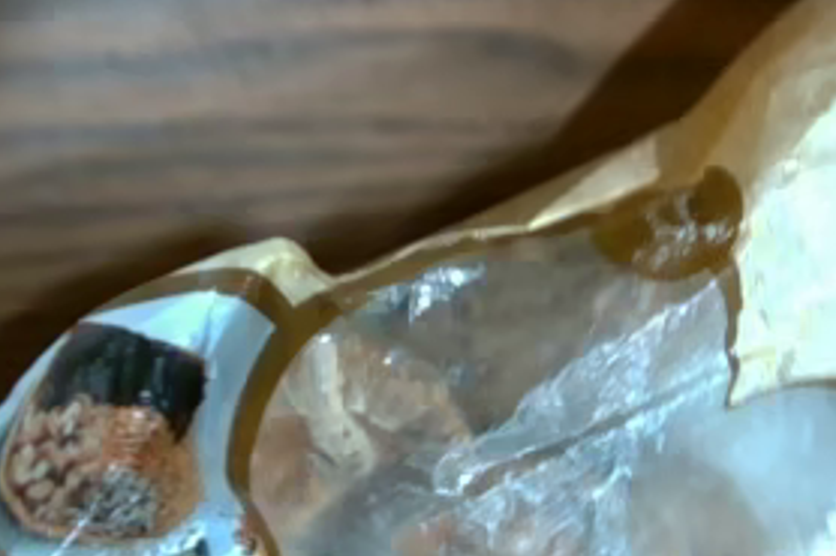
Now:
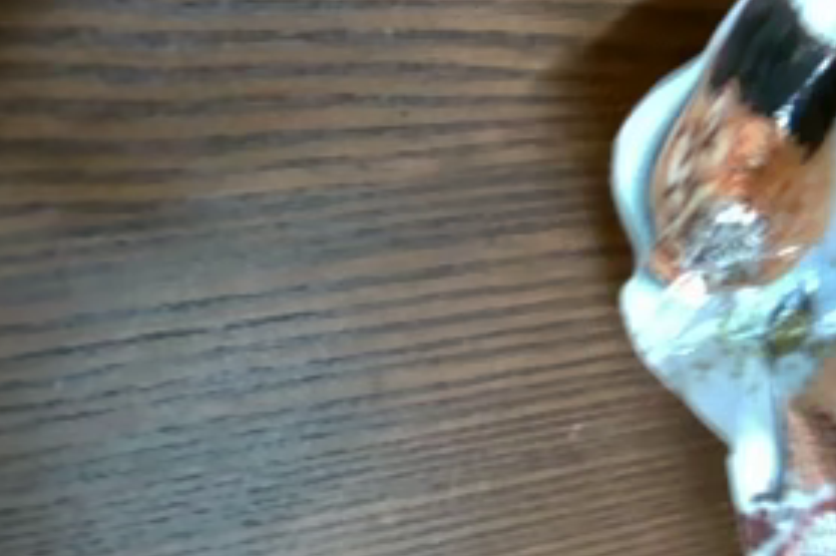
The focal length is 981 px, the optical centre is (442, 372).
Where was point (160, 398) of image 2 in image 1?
out of view
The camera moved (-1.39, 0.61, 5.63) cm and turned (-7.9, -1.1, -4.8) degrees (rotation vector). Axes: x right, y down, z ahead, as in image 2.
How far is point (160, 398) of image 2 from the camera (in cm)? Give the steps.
Same point in image 1: out of view, so can't triangulate
Depth ≈ 12.7 cm
